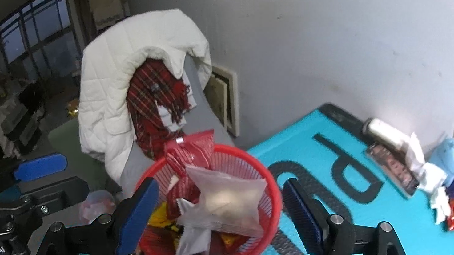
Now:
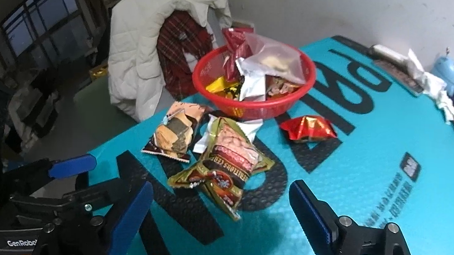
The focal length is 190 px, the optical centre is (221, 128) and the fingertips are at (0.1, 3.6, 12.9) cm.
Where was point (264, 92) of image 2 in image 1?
[207, 246]
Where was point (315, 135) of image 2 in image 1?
out of view
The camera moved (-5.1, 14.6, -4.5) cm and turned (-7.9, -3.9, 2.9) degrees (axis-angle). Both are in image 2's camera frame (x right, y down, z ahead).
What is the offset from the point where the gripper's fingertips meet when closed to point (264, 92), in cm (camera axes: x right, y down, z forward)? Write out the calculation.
In image 1: (207, 246)
Lens distortion: too large to triangulate
Depth ≈ 23.1 cm
Right of the camera ≈ 5.4 cm
Down from the camera ≈ -4.5 cm
From the fingertips = (right, down, depth) − fingertips = (5.4, -4.5, 23.1) − (0.1, 3.6, 12.9) = (5.3, -8.1, 10.2) cm
Is that point where the fingertips would close? no
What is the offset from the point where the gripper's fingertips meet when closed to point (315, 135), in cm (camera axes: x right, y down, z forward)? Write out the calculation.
In image 1: out of view, so can't triangulate
Depth ≈ 20.1 cm
Right of the camera ≈ 10.9 cm
Down from the camera ≈ 0.9 cm
From the fingertips = (right, down, depth) − fingertips = (10.9, 0.9, 20.1) − (0.1, 3.6, 12.9) = (10.8, -2.7, 7.2) cm
Is that point where the fingertips would close? no
